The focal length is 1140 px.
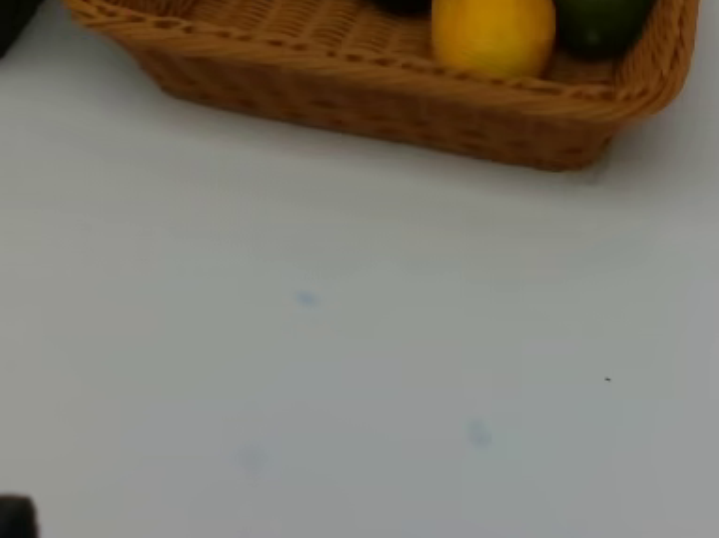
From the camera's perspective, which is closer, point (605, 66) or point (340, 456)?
point (340, 456)

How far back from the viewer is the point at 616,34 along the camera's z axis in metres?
0.582

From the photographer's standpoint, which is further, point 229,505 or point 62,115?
point 62,115

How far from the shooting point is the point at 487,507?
0.443 metres

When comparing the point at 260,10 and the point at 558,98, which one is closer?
the point at 558,98

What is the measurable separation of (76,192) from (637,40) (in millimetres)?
293

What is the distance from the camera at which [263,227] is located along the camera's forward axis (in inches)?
21.49

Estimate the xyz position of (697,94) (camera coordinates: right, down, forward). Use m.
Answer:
(0.182, -0.094, 0.612)

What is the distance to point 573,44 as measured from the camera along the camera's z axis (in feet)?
1.958

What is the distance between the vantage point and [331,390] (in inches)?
18.92

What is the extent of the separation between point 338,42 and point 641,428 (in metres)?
0.278

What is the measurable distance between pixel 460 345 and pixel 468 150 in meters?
0.120

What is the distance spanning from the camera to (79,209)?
1.823ft

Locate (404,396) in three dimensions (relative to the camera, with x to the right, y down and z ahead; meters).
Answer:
(0.019, 0.053, 0.479)

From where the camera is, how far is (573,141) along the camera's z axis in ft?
1.766

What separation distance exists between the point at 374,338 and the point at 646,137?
195 mm

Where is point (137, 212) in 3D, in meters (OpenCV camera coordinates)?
(-0.106, -0.027, 0.553)

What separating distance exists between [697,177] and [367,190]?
16.6cm

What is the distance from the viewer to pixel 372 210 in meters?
0.553

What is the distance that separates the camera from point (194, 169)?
573 mm

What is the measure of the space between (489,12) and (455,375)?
7.25 inches
